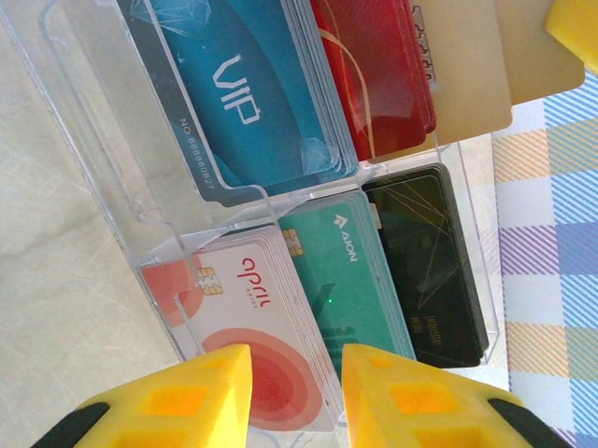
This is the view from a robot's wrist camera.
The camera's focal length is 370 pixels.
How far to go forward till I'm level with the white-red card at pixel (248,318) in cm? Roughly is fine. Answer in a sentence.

For the fingertips to be even with the white-red card at pixel (248,318), the arm must advance 4 centimetres.

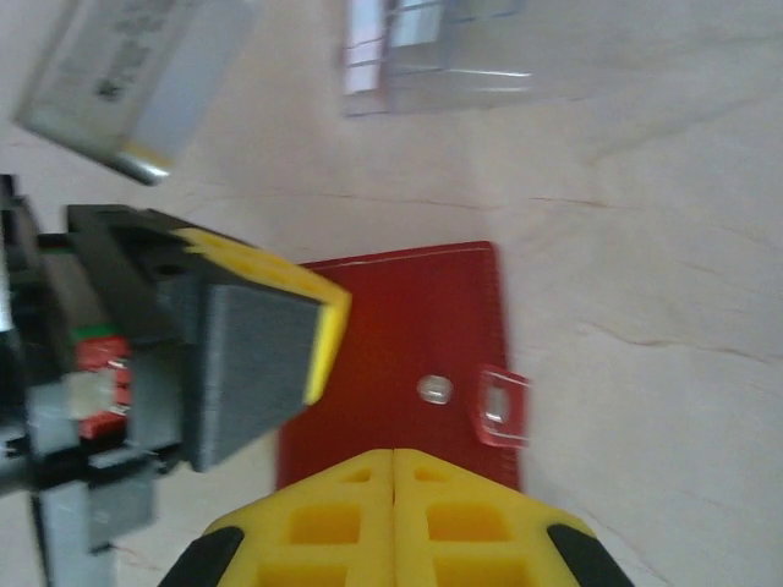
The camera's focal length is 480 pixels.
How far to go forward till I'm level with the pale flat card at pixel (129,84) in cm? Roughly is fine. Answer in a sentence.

For the fingertips to be even with the pale flat card at pixel (129,84), the arm must advance 3 centimetres.

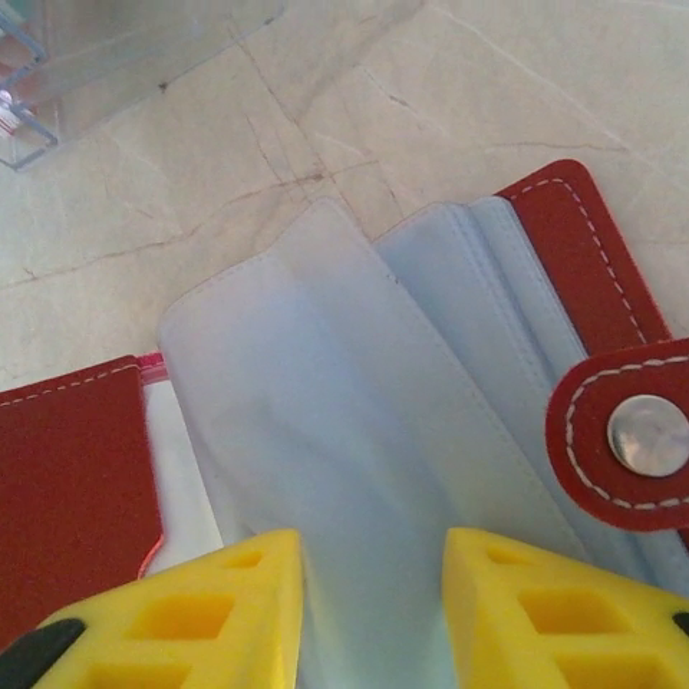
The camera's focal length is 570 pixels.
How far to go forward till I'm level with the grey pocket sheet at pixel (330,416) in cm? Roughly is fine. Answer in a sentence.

For the fingertips to be even with the grey pocket sheet at pixel (330,416), the arm must advance 2 centimetres.

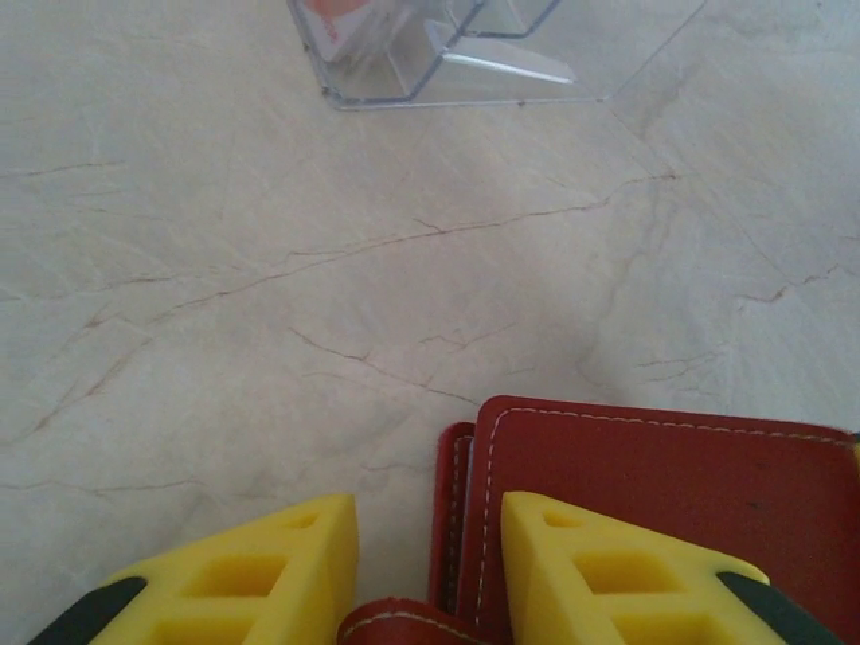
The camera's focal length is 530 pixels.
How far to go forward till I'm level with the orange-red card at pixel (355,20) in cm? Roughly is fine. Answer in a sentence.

For the fingertips to be even with the orange-red card at pixel (355,20), the arm must advance 7 centimetres.

